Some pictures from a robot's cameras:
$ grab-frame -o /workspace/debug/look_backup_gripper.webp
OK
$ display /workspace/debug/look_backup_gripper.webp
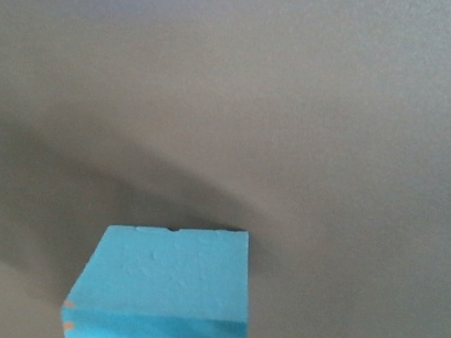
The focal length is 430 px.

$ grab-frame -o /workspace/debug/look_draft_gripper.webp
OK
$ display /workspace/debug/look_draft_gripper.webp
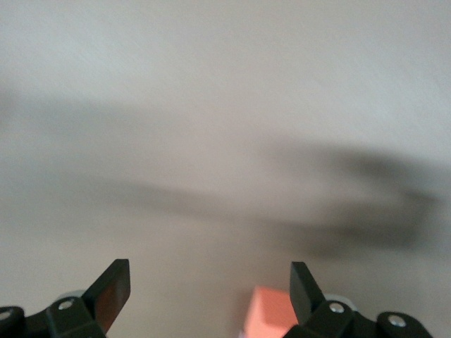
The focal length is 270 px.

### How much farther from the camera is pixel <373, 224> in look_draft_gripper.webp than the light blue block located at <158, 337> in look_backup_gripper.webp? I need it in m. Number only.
0.159

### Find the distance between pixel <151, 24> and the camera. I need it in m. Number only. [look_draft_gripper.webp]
0.251

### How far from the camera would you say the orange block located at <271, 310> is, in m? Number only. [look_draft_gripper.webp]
0.254

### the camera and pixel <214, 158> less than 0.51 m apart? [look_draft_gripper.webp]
yep

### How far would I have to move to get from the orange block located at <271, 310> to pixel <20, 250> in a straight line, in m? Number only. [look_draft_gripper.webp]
0.289

